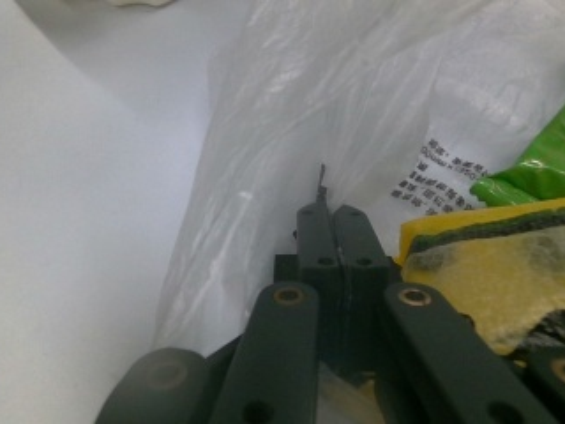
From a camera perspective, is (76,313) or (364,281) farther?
(76,313)

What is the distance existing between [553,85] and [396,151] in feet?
0.25

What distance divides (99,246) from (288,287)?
8.9 centimetres

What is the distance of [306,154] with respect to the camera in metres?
0.14

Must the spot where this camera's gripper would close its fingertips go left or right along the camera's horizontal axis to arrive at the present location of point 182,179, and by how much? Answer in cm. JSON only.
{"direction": "left", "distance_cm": 4.9}

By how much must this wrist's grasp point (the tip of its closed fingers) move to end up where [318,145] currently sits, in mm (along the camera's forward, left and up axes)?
(25, -1, 32)

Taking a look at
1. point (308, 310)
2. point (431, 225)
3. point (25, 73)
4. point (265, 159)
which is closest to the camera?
point (308, 310)

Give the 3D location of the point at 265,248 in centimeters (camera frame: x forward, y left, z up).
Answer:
(11.7, 0.5, -1.1)

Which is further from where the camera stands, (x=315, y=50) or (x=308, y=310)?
(x=315, y=50)

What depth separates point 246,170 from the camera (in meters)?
0.13

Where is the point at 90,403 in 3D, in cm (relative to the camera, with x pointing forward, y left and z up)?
(11.0, 5.5, -5.5)

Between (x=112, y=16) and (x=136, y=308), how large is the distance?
15.5 cm

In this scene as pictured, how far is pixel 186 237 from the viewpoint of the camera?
12.0cm

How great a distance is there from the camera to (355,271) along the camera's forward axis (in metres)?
0.08

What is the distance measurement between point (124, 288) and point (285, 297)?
0.07 meters

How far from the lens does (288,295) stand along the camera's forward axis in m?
0.07

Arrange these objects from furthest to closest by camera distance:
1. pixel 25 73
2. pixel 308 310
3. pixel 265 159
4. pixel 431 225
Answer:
pixel 25 73 → pixel 265 159 → pixel 431 225 → pixel 308 310

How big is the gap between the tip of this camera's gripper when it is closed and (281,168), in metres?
0.03

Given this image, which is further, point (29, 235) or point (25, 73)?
point (25, 73)

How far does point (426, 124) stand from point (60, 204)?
0.14 metres

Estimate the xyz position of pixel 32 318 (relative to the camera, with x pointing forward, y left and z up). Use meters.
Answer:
(0.123, 0.079, -0.034)

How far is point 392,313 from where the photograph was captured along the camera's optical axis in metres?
0.07

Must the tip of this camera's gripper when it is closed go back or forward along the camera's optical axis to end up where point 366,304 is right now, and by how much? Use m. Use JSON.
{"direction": "back", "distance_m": 0.034}

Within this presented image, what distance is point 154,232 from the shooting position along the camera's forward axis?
0.443 ft

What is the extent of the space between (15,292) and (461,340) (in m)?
0.14

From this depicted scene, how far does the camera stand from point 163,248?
0.421ft

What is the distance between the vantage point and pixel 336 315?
0.260 ft
